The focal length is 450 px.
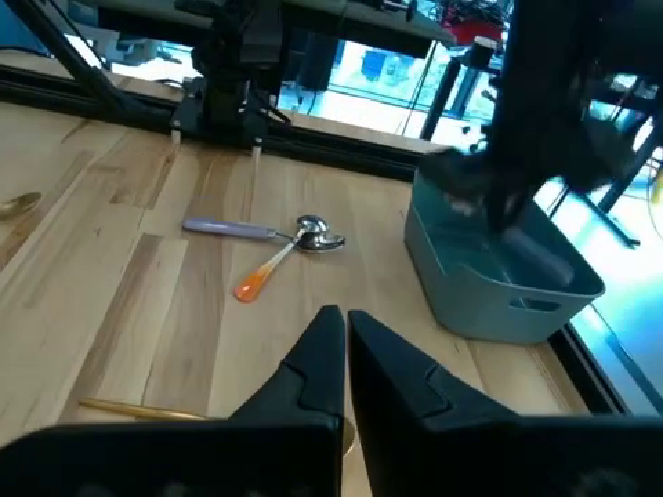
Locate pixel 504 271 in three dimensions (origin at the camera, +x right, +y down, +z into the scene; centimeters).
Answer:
(20.0, 2.6, 52.7)

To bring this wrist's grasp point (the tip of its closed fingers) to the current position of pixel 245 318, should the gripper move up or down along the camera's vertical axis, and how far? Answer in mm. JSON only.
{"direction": "down", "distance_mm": 39}

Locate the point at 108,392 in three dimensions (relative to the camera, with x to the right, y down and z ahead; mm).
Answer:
(-147, 95, 286)

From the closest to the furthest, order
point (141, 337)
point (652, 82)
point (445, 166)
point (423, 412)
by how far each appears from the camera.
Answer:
1. point (423, 412)
2. point (652, 82)
3. point (141, 337)
4. point (445, 166)

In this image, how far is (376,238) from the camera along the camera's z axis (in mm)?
525

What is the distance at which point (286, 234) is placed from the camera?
483 millimetres

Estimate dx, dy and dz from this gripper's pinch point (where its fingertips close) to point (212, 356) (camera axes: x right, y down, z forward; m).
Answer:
(-0.095, 0.063, 0.222)

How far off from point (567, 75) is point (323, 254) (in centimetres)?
26.4

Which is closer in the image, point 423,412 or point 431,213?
point 423,412

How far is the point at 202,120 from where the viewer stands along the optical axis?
0.60 metres

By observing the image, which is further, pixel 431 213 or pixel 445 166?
pixel 431 213

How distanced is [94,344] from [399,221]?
1.238ft

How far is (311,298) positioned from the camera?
41.2cm

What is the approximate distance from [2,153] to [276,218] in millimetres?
303

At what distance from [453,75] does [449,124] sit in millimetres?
1005

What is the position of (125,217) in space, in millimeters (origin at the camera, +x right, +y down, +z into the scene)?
(-205, -31, 433)

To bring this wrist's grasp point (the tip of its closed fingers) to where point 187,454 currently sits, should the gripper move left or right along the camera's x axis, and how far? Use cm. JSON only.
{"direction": "left", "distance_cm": 1.7}

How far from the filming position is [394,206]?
598 millimetres

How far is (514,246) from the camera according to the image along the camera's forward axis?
1.745 feet

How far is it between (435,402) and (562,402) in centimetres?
39.4

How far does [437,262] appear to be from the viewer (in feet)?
1.41

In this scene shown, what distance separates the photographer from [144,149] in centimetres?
54.4

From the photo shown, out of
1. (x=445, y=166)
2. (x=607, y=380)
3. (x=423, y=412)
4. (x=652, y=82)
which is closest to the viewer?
(x=423, y=412)

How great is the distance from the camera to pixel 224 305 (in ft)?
1.23

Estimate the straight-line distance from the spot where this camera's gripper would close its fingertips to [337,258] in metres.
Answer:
0.36

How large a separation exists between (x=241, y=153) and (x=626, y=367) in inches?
77.84

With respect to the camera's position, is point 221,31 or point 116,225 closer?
point 116,225
